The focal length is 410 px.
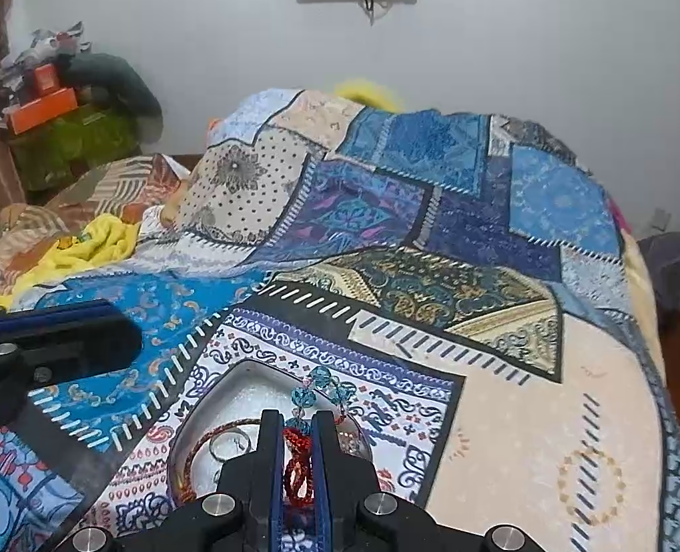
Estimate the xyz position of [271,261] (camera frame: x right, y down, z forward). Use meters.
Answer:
(-0.079, -0.018, 0.480)

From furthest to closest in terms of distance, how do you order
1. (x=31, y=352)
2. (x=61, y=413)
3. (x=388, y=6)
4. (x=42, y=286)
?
(x=388, y=6) → (x=42, y=286) → (x=61, y=413) → (x=31, y=352)

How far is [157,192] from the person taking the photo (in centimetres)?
101.7

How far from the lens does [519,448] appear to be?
8.82 inches

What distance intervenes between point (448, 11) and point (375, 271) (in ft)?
4.078

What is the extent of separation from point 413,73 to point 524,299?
122.4 cm

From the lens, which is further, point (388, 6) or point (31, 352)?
point (388, 6)

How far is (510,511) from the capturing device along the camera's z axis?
0.624 feet

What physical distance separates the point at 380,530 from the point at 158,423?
208 millimetres

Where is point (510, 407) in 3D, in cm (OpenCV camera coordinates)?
(11.5, 8.3, 24.8)

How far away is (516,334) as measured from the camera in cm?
29.5

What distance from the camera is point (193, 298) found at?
0.336 meters

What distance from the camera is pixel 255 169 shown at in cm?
64.7

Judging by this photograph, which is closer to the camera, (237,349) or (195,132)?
(237,349)

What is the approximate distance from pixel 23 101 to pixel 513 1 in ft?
6.082

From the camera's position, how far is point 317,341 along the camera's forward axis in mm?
283

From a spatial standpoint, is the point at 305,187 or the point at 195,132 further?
the point at 195,132

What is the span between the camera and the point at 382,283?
323mm

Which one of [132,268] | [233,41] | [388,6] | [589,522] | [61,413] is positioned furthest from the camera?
[233,41]

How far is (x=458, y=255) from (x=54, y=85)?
155.5 centimetres

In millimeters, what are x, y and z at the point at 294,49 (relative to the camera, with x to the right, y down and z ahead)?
(-141, -843, 1358)

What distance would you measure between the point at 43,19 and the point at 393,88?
5.960ft

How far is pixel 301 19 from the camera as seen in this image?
1.281 meters
